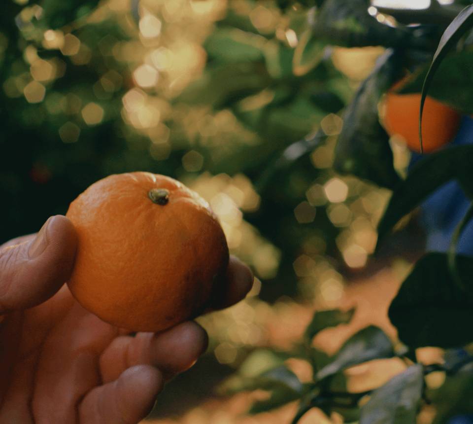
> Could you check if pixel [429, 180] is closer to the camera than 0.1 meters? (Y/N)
N
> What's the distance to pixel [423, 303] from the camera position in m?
roughly 0.275 meters
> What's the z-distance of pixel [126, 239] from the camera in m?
roughly 0.263 meters
